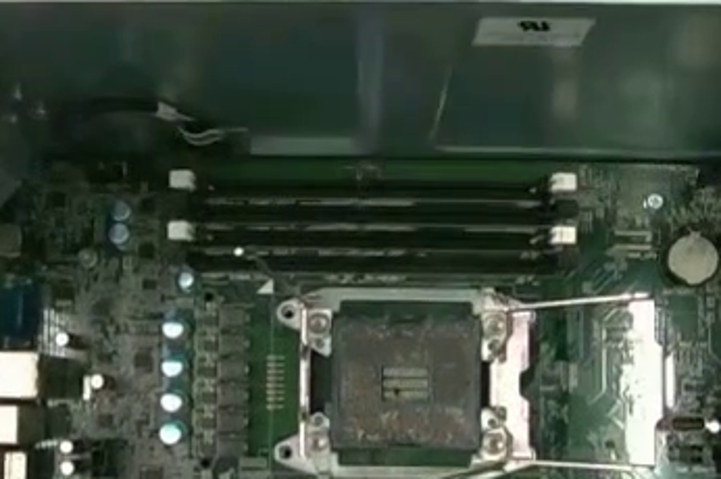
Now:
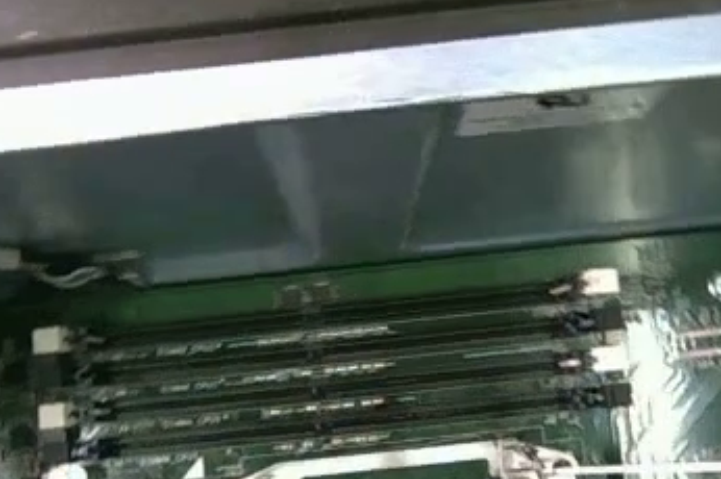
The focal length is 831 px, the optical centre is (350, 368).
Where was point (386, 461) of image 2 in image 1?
[401, 295]
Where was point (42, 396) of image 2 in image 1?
[168, 220]
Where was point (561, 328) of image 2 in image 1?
[535, 215]
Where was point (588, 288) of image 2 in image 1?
[555, 186]
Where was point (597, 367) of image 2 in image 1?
[554, 240]
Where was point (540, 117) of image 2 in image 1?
[521, 37]
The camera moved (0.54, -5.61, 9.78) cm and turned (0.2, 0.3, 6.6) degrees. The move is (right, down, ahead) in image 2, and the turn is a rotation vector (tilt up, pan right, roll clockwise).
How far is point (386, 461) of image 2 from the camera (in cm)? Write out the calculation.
Match in image 1: (401, 295)
Lens distortion: small
Corrected for the turn = (401, 295) rotated by (-0.2, -0.3, -6.6) degrees = (388, 293)
Parallax in y = 293 - 461 = -168 px
Pixels from centre = 293 - 368 = -75 px
Depth = (focal length × move down - pixels from centre × move ahead) / parallax = (831 × (-5.61) - (-75) × 9.78) / (-168) = (-4661.91 - (-733.5)) / (-168) = -3928.41 / (-168) = 23.4 cm
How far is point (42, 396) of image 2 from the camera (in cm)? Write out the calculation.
Match in image 1: (168, 220)
Lens distortion: small
Corrected for the turn = (168, 220) rotated by (-0.2, -0.3, -6.6) degrees = (148, 245)
Parallax in y = 245 - 396 = -151 px
Pixels from centre = 245 - 368 = -123 px
Depth = (focal length × move down - pixels from centre × move ahead) / parallax = (831 × (-5.61) - (-123) × 9.78) / (-151) = (-4661.91 - (-1202.94)) / (-151) = -3458.97 / (-151) = 22.9 cm
